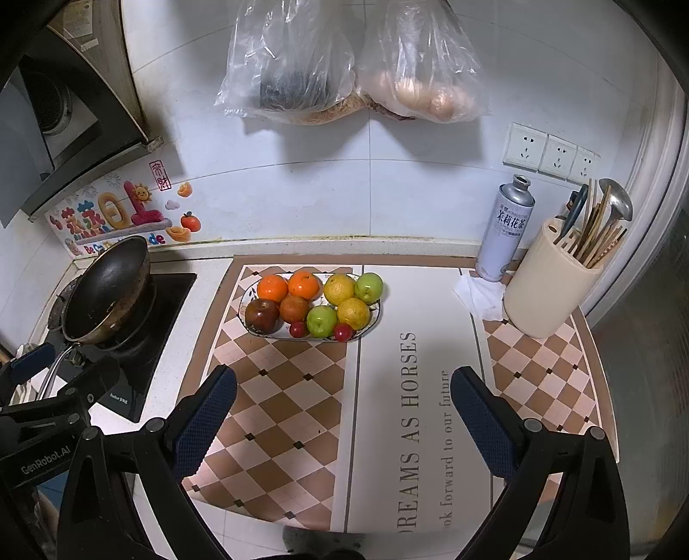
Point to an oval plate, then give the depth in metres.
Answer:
(373, 317), 0.488 metres

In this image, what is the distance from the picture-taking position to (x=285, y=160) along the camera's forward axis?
0.461 m

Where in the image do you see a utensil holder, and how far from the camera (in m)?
[547, 293], 0.371 m

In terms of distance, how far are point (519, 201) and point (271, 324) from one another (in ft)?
1.678

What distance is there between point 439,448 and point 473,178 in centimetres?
49.3

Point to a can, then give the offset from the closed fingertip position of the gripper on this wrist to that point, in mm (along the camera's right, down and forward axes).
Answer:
[506, 228], offset (317, -161, 311)

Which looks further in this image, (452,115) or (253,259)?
(253,259)

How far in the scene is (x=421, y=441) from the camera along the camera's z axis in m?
0.355

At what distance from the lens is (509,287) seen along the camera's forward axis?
1.598 ft

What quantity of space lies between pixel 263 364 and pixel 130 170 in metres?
0.570

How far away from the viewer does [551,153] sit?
0.358 m

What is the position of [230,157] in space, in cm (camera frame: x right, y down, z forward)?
(-22.6, -27.0, 45.0)

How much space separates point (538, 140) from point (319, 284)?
0.547m

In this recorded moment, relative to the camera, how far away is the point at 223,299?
56.3 cm

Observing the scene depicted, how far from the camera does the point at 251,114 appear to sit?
35.2 centimetres

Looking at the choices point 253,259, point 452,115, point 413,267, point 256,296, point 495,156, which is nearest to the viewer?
point 452,115

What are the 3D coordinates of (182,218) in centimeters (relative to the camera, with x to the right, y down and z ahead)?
(-40.7, -18.9, 57.1)

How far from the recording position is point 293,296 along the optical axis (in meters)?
0.481

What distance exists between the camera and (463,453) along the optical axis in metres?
0.332

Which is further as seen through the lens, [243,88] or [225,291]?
[225,291]

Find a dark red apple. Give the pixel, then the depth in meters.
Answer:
[262, 315], 0.452 meters
